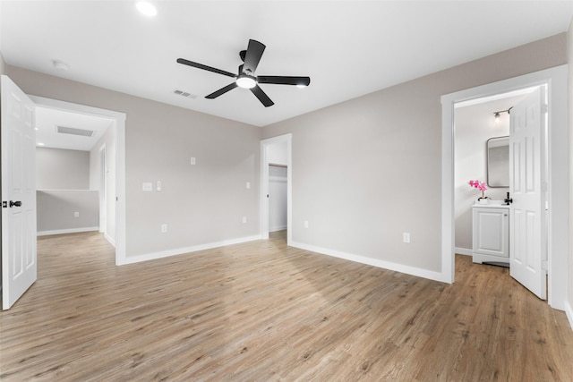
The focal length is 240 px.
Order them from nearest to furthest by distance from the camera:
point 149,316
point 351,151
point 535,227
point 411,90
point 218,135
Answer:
point 149,316 < point 535,227 < point 411,90 < point 351,151 < point 218,135

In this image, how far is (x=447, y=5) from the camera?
1.83m

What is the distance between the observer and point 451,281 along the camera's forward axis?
107 inches

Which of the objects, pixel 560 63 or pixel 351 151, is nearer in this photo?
pixel 560 63

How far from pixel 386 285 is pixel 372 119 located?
2.24m

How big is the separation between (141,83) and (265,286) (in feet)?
10.0

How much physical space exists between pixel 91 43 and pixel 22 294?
103 inches

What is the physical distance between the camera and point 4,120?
7.00ft

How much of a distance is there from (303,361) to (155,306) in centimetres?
150

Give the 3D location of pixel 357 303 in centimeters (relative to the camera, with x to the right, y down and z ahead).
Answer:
(67, 107, 225)

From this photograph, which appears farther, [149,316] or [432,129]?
[432,129]

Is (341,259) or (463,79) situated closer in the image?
(463,79)

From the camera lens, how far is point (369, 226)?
11.4 ft

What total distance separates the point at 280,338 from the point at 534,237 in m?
2.73

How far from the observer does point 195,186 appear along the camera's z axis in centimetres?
426

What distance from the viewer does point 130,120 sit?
3.55m

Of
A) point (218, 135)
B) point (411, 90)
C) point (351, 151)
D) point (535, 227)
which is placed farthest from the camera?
point (218, 135)

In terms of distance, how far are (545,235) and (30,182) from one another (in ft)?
17.8

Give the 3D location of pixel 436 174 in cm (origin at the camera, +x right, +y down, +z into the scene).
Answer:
(178, -19, 283)

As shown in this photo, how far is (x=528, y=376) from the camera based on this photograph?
4.49 ft

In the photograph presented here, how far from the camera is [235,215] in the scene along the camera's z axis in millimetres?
4801

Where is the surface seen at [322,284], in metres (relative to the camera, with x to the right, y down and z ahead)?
(0.41, 1.07, 2.73)

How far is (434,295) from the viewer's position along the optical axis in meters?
2.41
